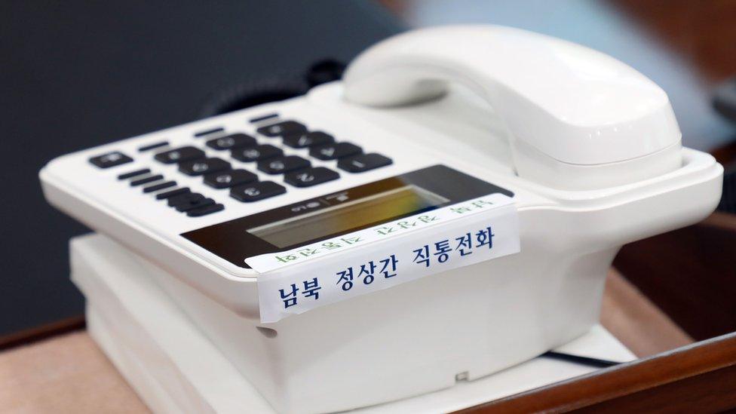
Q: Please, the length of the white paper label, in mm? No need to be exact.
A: Roughly 95 millimeters.
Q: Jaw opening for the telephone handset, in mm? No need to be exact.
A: Roughly 54 millimeters.
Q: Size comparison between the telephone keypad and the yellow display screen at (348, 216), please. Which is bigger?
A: The telephone keypad.
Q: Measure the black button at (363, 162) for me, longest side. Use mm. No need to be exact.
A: Roughly 22 millimeters.
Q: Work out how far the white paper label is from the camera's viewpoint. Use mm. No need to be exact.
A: Roughly 529 millimeters.
